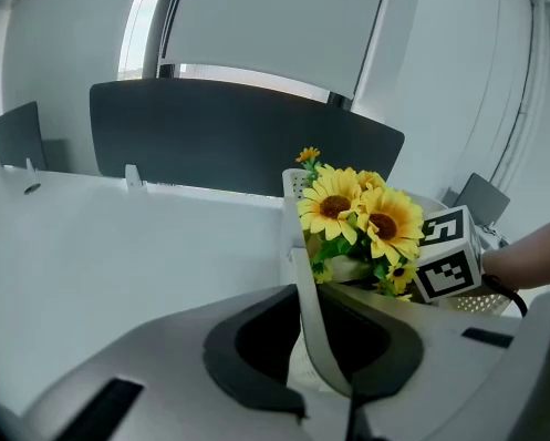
true distance the surface at (253, 225) to the surface at (429, 150) - 63.8 cm
the surface at (192, 269) vs the surface at (178, 71) farther - The surface at (178, 71)
depth of the surface at (429, 150) - 40.3 cm
distance from the surface at (422, 178) to the surface at (214, 83) - 72.5 cm
